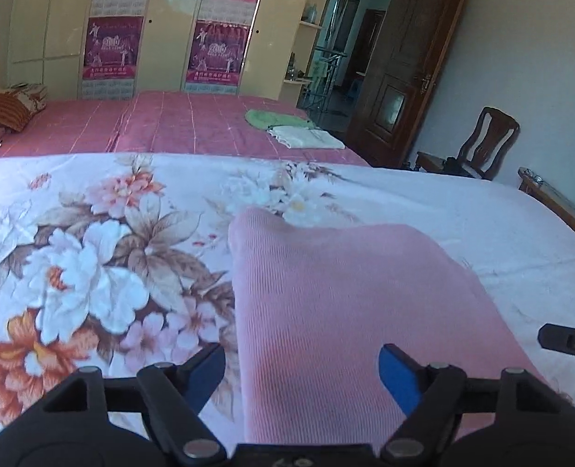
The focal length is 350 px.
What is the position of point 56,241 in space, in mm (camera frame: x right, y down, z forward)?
(-223, 2, 279)

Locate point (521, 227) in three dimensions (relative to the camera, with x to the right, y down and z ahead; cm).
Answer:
(46.2, -2.3, 57.1)

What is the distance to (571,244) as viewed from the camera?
58.6 cm

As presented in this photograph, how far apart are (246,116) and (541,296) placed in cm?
145.2

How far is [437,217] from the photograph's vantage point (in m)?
0.499

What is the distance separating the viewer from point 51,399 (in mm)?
68

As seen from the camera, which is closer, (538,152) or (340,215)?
(340,215)

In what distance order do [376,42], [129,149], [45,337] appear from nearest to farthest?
[45,337], [129,149], [376,42]

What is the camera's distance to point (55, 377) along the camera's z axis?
0.177 metres

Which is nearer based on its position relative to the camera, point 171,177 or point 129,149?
point 171,177

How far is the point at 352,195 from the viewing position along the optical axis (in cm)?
48.6

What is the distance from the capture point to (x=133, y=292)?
25.8cm

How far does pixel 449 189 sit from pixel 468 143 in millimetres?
2210

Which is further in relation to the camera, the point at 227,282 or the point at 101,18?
the point at 101,18

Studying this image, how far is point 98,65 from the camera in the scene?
75.43 inches

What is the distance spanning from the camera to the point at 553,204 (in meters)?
1.491

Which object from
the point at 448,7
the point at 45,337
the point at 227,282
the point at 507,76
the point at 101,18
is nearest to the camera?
the point at 45,337

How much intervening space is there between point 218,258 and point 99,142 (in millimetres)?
1161

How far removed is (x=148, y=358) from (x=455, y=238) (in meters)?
0.426

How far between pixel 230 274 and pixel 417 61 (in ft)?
10.378

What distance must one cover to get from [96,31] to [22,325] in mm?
2406

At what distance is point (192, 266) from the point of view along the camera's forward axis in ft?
0.973

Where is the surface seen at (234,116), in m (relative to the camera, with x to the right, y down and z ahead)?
(-0.253, -0.555, 1.559)
